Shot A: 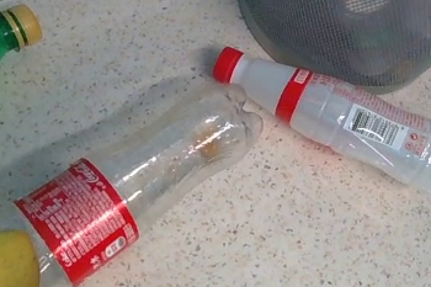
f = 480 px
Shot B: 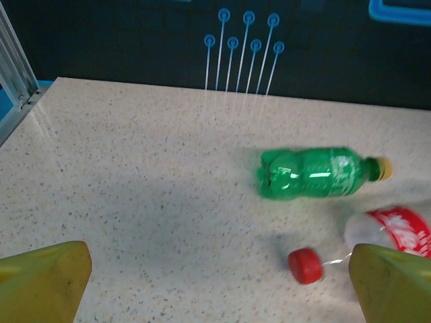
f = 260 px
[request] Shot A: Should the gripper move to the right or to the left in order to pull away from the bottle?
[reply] left
